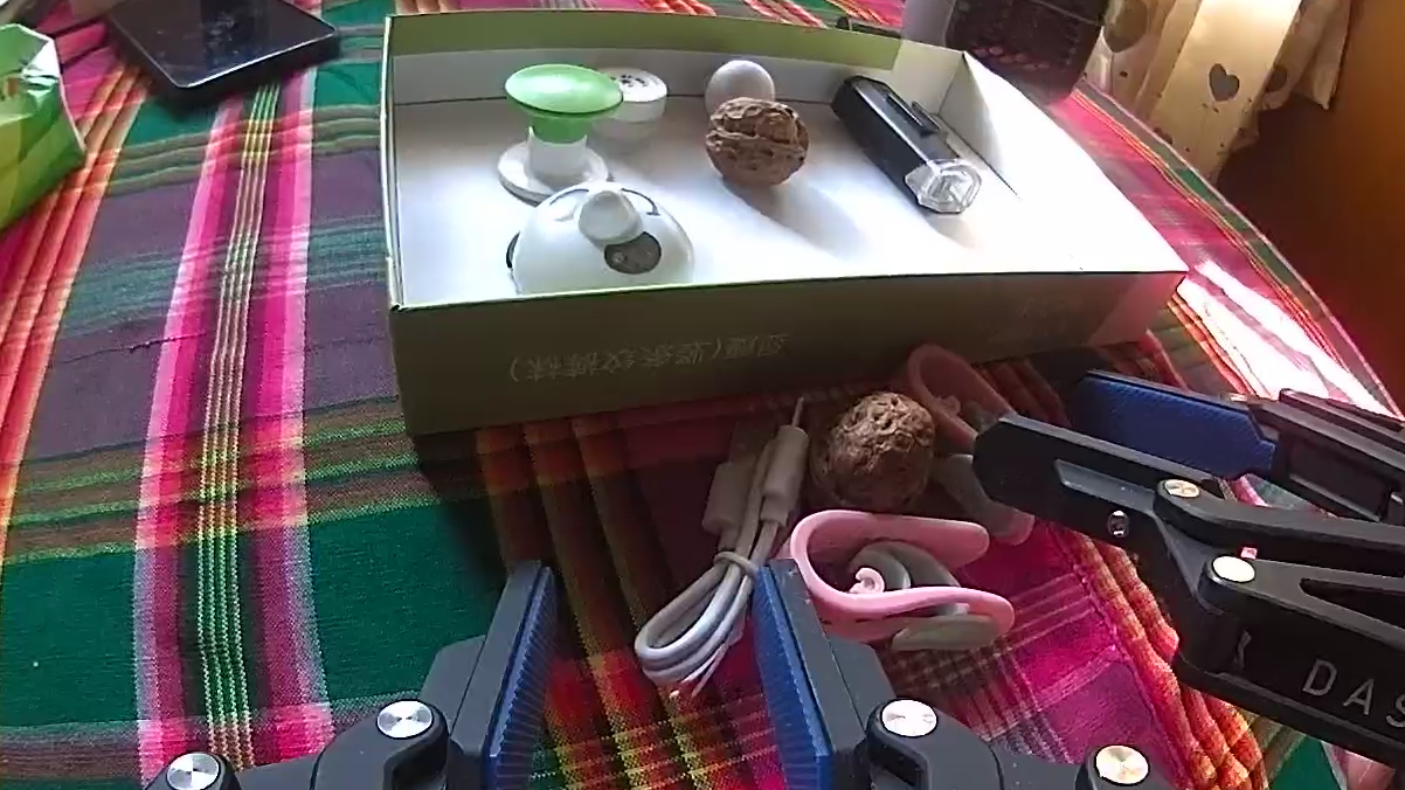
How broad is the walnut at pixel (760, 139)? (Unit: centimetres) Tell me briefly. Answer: 3.2 cm
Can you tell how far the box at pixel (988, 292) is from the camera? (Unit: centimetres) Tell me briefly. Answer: It's about 16.4 cm away.
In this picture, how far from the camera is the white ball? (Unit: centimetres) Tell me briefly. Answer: Approximately 23.0 cm.
